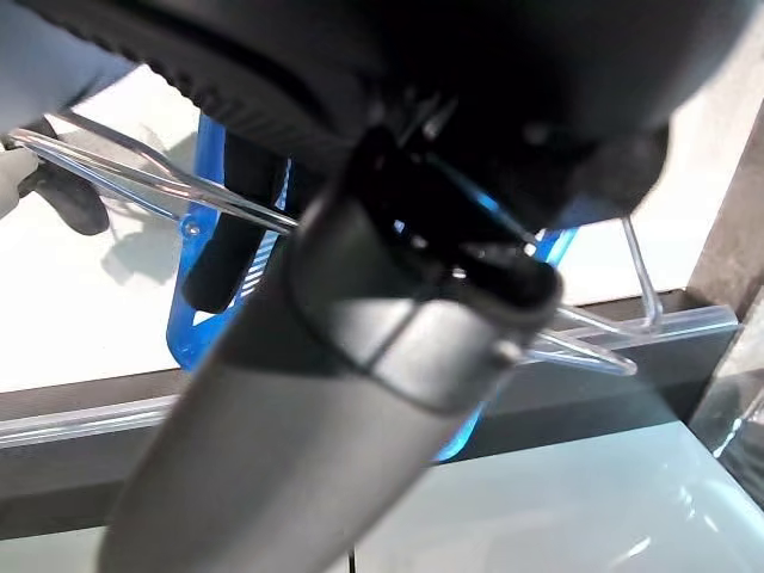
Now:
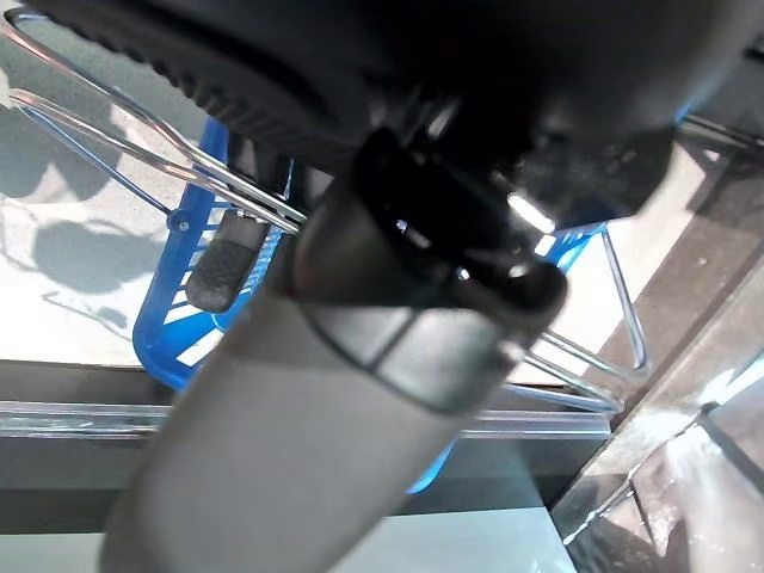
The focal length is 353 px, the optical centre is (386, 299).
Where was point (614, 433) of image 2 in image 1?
[742, 323]
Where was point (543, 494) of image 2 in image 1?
[675, 407]
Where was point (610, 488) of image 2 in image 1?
[752, 389]
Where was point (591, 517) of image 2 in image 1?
[738, 424]
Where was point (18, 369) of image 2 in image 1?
[171, 372]
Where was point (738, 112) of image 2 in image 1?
out of view
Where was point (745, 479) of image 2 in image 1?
out of view
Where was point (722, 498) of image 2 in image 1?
out of view
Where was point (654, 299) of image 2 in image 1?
[754, 160]
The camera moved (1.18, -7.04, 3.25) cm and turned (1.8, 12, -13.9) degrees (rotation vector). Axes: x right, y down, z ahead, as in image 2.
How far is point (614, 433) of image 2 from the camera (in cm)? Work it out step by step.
Match in image 1: (742, 323)
Lens distortion: too large to triangulate
Depth by eye: about 69.9 cm
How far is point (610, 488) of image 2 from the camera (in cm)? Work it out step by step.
Match in image 1: (752, 389)
Lens distortion: too large to triangulate
Depth by eye: about 83.4 cm
